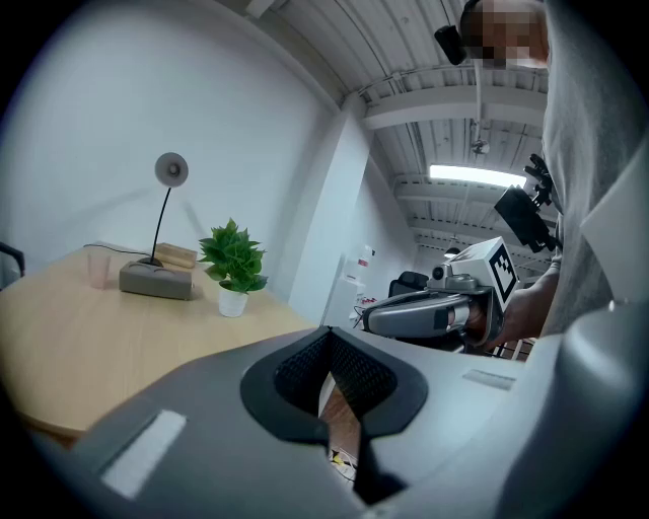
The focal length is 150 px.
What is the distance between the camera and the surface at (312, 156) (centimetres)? 128.5cm
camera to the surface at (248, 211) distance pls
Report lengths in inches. 39.5in
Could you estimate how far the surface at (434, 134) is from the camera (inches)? 56.0in
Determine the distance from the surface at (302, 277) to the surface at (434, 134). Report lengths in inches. 94.8in
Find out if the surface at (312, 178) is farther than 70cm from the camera yes
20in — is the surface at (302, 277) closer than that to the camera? no
